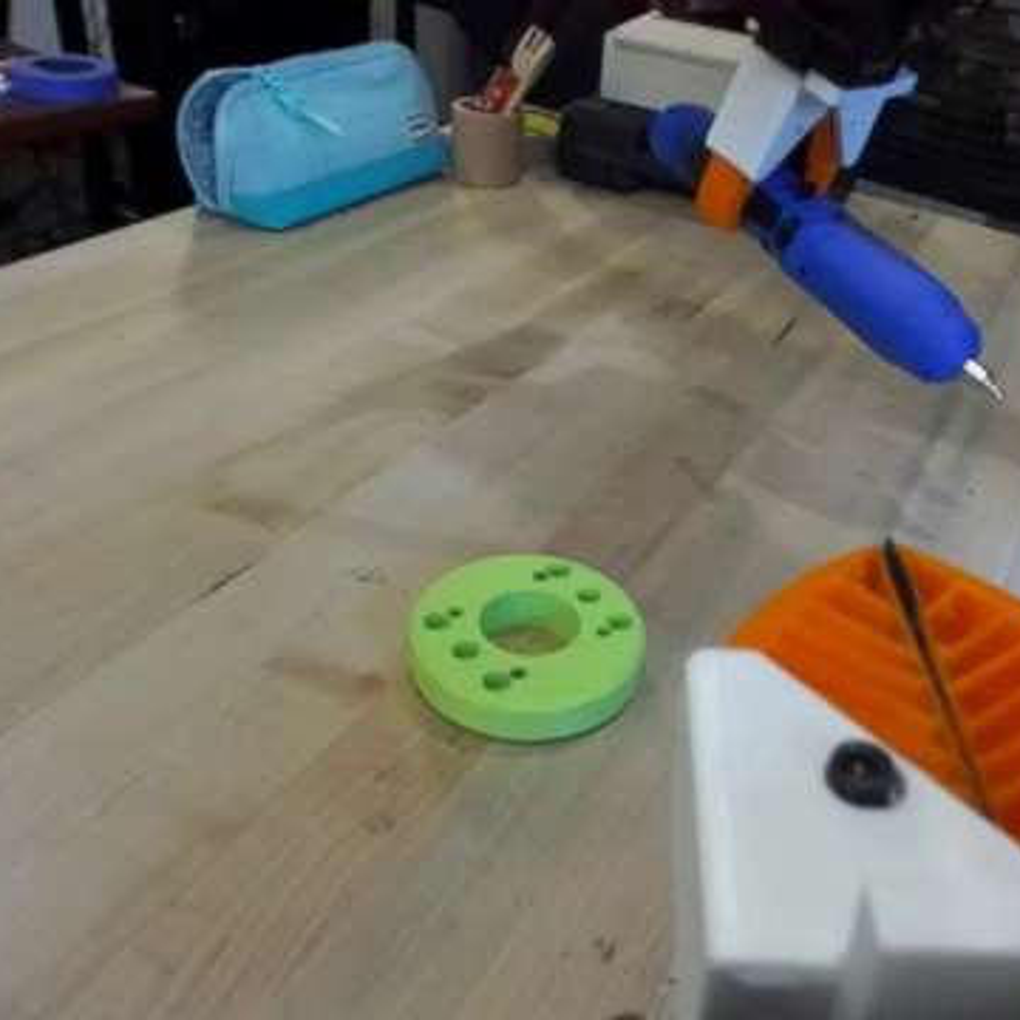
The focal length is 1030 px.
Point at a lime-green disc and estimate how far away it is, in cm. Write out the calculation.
Pixel: (522, 695)
Edges: (409, 648), (641, 648)
Span in the image = 641 - 409 = 232 px
Physical span: about 8.8 cm
Distance = focal length * physical span / span in the image = 1030 * 8.8 / 232 = 39.1 cm
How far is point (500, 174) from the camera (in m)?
0.86
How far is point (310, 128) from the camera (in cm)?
74.7
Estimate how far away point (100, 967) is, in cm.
29.2
